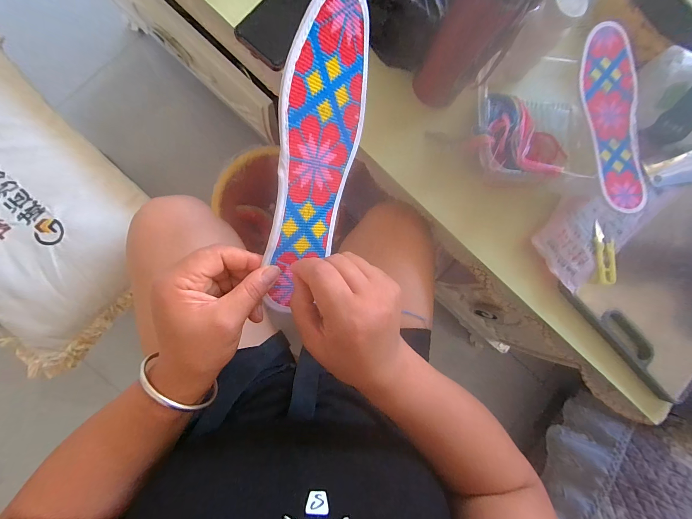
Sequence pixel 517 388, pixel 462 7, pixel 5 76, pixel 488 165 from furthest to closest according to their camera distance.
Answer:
pixel 517 388
pixel 5 76
pixel 488 165
pixel 462 7

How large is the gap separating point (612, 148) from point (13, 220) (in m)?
0.857

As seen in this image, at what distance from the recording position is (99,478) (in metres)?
0.238

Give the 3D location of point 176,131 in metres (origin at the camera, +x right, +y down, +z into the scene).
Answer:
(-0.579, -0.435, 1.024)

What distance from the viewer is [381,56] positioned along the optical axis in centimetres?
42.4

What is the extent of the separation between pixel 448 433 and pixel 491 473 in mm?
57

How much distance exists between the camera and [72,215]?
1.554 feet

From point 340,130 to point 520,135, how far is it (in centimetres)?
27.7

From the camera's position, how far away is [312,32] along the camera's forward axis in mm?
201

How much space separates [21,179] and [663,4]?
3.314 ft

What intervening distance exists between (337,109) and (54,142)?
51.0cm

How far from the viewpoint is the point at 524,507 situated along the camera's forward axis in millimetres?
264

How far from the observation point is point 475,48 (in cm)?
32.1

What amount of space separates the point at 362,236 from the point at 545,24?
352 millimetres

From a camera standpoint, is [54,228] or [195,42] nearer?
[54,228]

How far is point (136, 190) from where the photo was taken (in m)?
0.532

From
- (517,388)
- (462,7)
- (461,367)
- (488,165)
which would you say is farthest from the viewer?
(461,367)

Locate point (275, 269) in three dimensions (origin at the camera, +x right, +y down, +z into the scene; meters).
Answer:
(-0.059, 0.008, 0.250)

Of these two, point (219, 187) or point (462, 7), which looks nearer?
point (462, 7)

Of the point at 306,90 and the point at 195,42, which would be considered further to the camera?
the point at 195,42

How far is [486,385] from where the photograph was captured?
3.811 ft

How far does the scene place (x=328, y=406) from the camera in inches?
14.47

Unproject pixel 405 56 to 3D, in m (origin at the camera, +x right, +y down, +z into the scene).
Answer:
(0.081, -0.276, 0.407)
